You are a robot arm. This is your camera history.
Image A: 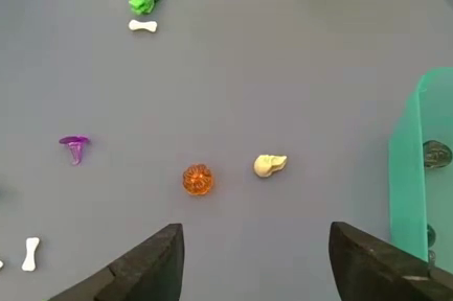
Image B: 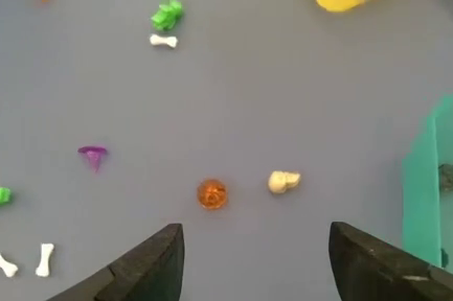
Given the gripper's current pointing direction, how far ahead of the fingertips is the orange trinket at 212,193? ~5.7 inches.
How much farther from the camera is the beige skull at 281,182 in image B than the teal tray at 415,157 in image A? 2.3 inches.
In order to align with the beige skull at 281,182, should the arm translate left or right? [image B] Right.
